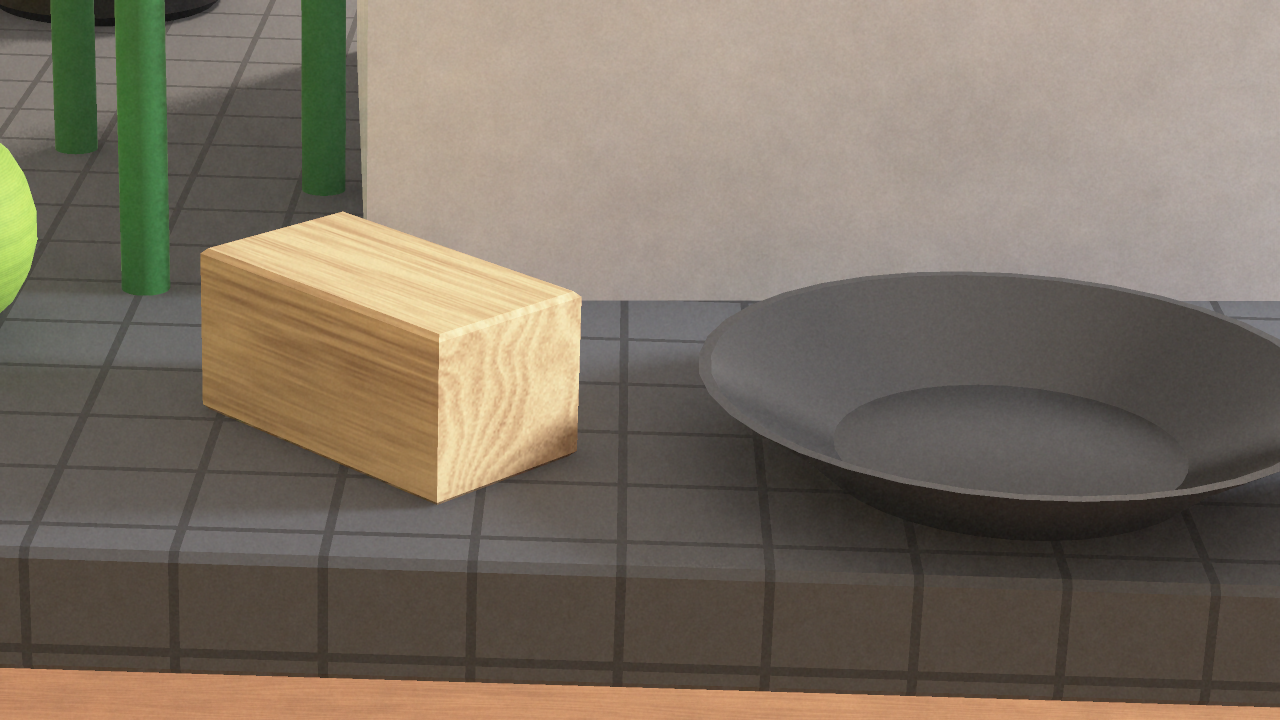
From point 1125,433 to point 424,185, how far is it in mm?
202

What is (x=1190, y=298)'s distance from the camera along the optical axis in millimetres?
863

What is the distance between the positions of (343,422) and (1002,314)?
0.182m

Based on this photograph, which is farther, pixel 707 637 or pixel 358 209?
pixel 358 209

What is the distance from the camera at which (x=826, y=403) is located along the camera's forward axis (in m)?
0.761

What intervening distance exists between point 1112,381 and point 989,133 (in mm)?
93

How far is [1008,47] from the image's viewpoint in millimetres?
831

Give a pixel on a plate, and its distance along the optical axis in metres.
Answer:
(1005, 398), 0.776 metres

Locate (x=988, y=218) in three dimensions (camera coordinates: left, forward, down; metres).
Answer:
(-0.096, 0.848, -0.039)

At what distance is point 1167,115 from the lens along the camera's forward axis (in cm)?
84.3

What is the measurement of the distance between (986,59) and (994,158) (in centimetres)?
2.8

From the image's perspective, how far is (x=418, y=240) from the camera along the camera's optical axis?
2.483ft

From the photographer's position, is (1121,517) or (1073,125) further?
(1073,125)

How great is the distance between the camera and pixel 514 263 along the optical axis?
2.755 feet

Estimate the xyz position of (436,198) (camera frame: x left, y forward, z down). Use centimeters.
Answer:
(5.5, 83.1, -4.3)

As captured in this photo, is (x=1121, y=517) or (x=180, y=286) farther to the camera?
(x=180, y=286)

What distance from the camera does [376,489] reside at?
2.354 feet

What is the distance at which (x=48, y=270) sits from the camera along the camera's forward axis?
33.59 inches
